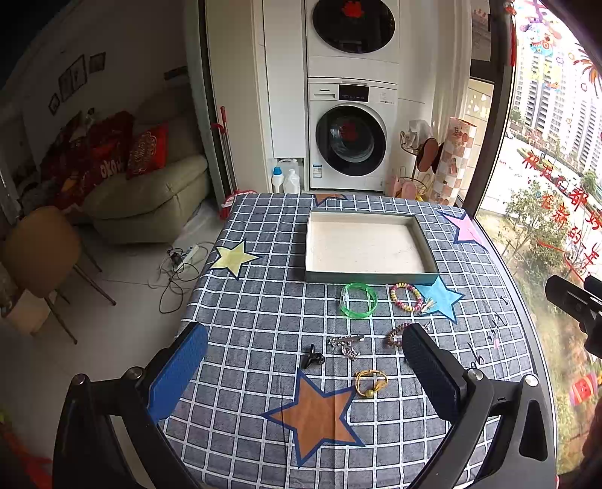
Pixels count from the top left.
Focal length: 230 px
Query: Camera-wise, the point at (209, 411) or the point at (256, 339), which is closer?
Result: The point at (209, 411).
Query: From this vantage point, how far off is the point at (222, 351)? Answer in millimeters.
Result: 368 millimeters.
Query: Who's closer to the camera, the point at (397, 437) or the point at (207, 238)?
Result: The point at (397, 437).
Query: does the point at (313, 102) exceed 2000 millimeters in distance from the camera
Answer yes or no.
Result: No.
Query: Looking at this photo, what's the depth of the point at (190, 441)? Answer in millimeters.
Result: 249 millimeters.
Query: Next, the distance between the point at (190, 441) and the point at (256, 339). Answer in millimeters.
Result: 225 millimeters.
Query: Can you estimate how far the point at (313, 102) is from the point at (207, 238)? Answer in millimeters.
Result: 1131 millimeters.
